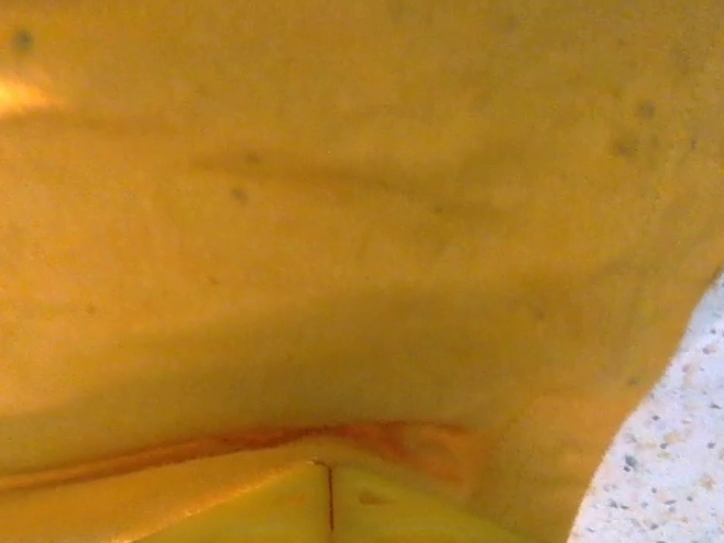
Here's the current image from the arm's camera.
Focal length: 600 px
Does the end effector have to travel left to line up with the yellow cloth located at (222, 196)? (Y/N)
Y

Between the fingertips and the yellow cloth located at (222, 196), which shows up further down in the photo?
the fingertips

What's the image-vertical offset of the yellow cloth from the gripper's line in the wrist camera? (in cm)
up: 3.7 centimeters

